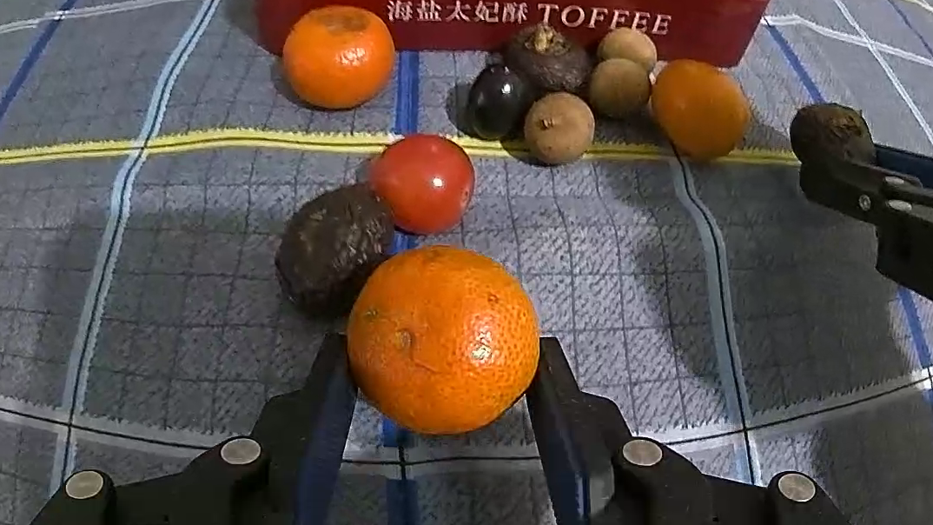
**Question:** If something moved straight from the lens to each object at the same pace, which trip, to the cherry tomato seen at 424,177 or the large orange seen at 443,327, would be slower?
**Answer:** the cherry tomato

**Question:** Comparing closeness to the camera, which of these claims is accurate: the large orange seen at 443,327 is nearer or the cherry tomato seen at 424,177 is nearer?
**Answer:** the large orange is nearer

